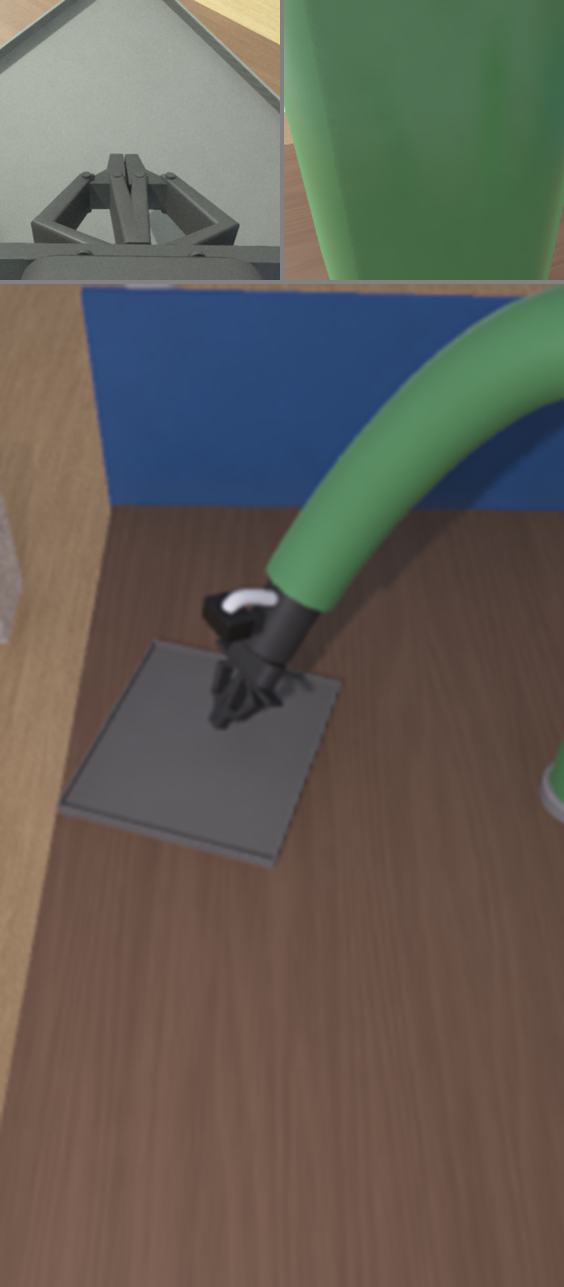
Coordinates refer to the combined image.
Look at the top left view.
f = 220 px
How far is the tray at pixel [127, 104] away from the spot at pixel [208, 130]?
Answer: around 6.8 cm
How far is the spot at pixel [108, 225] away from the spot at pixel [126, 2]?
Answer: around 19.0 cm
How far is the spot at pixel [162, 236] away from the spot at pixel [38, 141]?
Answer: around 12.0 cm
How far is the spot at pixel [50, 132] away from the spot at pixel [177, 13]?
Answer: around 15.1 cm
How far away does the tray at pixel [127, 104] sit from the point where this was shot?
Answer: around 18.4 cm
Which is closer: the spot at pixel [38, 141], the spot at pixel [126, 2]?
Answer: the spot at pixel [38, 141]
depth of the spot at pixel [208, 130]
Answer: around 19.1 cm
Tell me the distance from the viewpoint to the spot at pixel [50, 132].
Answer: around 17.0 cm
